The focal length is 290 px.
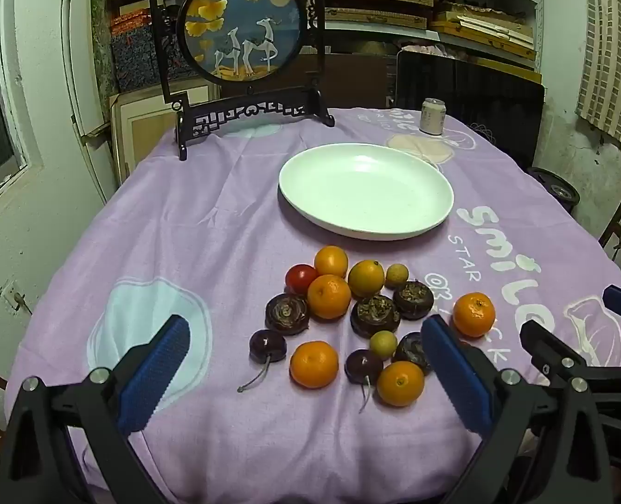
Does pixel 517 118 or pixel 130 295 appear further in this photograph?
pixel 517 118

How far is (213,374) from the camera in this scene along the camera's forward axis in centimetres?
21.4

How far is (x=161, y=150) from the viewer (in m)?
0.583

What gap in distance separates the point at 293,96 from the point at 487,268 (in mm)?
608

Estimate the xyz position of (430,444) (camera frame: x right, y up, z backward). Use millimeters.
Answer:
(91, -147, -165)

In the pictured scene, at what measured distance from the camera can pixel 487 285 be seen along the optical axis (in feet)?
0.943

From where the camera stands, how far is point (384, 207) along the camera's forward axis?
391 mm

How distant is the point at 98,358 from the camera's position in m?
0.208

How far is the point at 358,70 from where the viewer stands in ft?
3.771

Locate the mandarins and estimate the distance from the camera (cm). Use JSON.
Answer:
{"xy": [329, 297], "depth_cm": 24.8}

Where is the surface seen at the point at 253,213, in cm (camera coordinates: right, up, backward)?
(-7.6, 5.1, -37.1)

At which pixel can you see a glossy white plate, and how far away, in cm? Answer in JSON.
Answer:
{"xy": [366, 189], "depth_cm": 42.5}

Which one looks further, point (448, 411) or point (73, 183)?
point (73, 183)

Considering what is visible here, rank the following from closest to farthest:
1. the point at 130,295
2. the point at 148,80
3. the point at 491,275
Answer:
the point at 130,295
the point at 491,275
the point at 148,80

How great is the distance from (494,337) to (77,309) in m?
0.462

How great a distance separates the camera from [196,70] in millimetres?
488

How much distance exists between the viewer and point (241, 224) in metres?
0.361

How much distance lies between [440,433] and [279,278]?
22.0 centimetres

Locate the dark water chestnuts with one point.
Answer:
[374,316]

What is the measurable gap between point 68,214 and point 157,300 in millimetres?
1245
